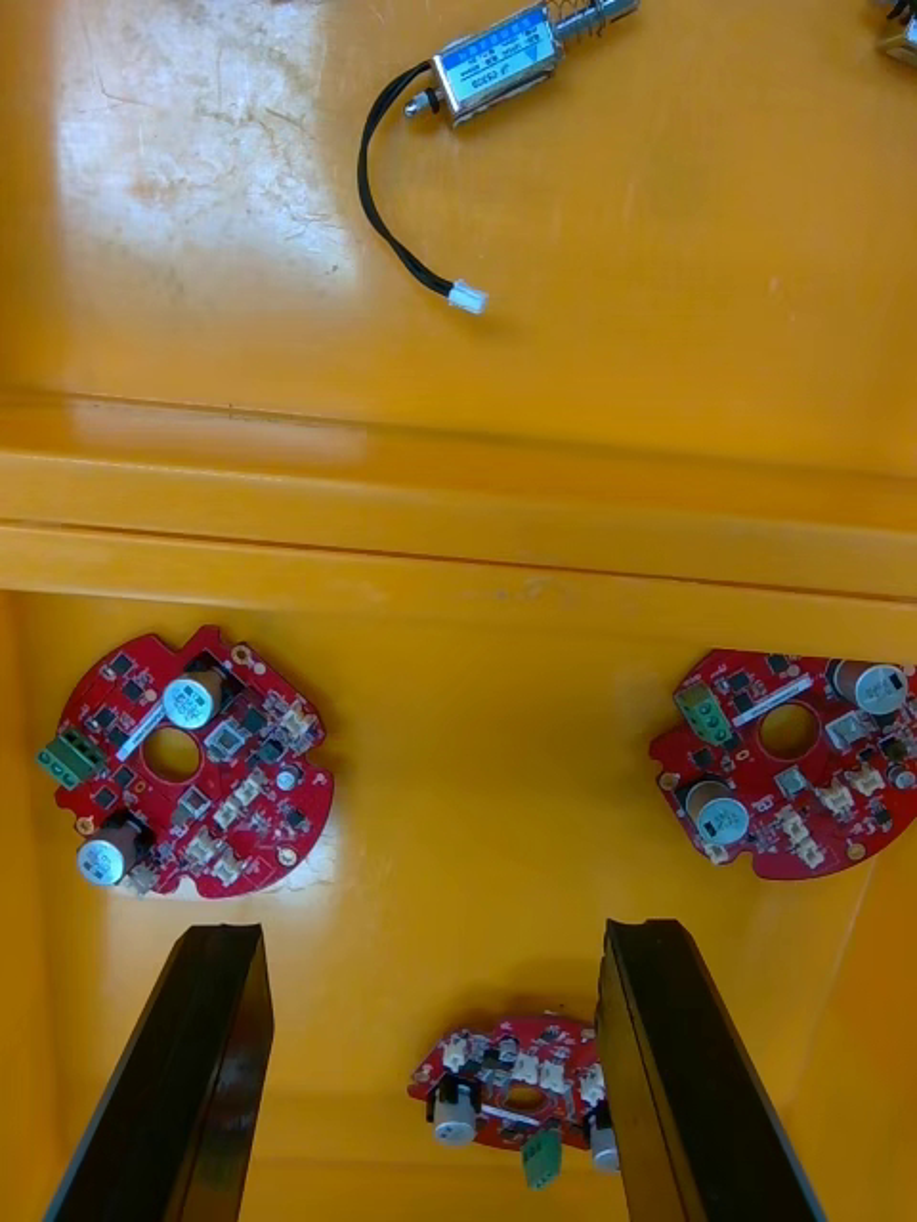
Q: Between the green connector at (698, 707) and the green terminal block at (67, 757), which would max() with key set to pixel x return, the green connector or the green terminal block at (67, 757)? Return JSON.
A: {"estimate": "the green connector"}
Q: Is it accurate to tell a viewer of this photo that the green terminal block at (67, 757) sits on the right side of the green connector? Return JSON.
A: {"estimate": "no"}
